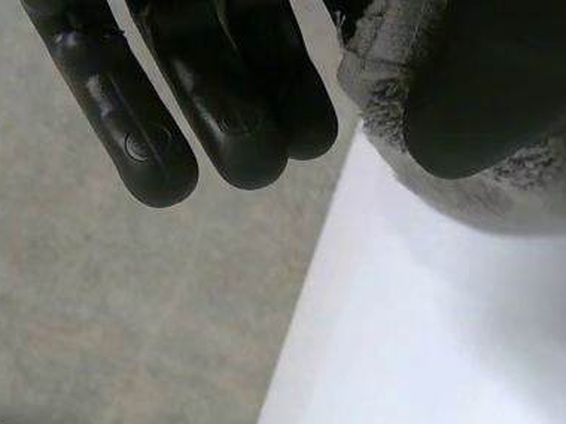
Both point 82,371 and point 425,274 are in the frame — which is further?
point 82,371

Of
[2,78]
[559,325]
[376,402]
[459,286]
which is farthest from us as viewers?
[2,78]

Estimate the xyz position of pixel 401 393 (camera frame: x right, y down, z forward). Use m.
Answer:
(0.060, 0.092, 0.296)

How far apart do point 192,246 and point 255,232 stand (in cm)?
6.4

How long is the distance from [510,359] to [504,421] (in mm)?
22

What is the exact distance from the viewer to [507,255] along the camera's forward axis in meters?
0.24

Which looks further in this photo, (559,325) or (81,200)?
(81,200)

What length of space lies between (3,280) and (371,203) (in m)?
0.37

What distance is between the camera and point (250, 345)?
2.016 ft

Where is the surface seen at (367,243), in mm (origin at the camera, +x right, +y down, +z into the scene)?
(63, 23, 434)

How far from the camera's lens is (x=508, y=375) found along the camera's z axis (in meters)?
0.21

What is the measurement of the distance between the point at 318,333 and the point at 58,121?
31.9cm

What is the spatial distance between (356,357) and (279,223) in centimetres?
25.0

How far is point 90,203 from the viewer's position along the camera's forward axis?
1.905ft

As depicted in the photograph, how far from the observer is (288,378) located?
55.0 cm

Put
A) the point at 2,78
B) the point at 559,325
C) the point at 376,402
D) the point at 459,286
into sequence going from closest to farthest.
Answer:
the point at 559,325 < the point at 459,286 < the point at 376,402 < the point at 2,78

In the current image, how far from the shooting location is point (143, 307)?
0.60 m

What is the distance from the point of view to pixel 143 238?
59.1cm

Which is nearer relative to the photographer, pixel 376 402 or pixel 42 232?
pixel 376 402

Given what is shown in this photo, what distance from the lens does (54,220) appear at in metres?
0.58

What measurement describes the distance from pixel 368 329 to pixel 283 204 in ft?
0.84

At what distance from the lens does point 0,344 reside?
0.58 metres

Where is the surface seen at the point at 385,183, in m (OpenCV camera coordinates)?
(0.076, -0.021, 0.433)
